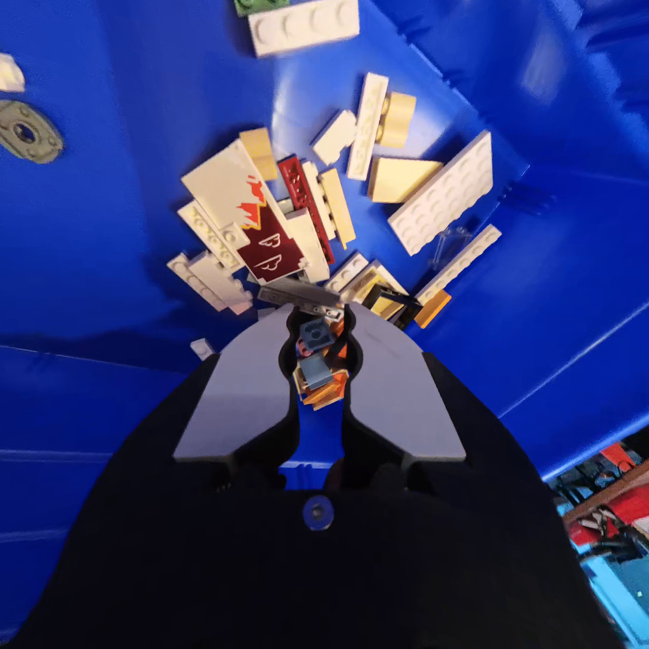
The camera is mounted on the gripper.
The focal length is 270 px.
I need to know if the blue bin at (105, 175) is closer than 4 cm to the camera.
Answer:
No.
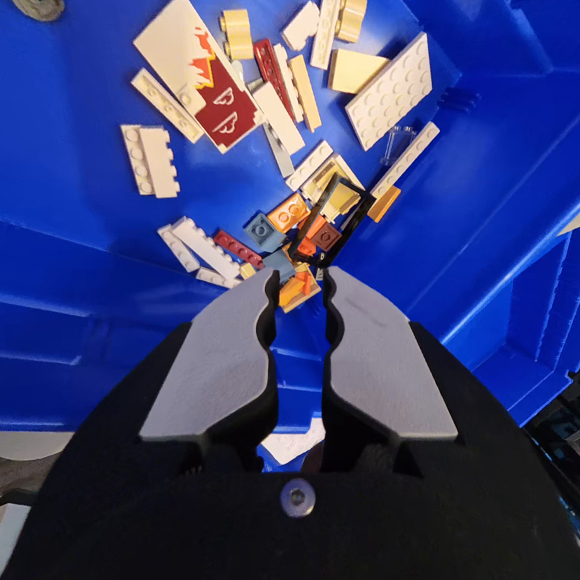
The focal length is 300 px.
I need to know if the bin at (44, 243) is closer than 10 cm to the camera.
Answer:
No.
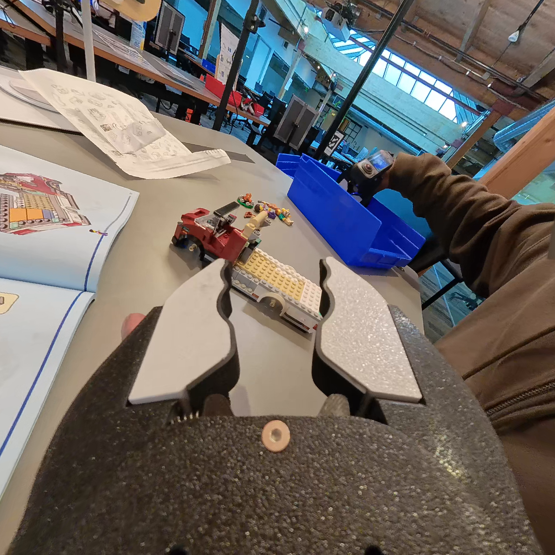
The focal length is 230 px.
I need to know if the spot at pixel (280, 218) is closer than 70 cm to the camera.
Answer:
Yes.
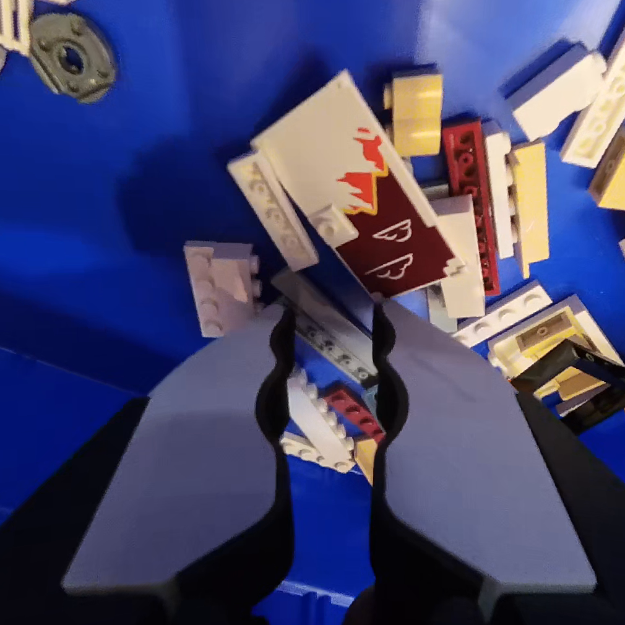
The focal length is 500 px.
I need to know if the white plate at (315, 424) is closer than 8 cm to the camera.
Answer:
No.
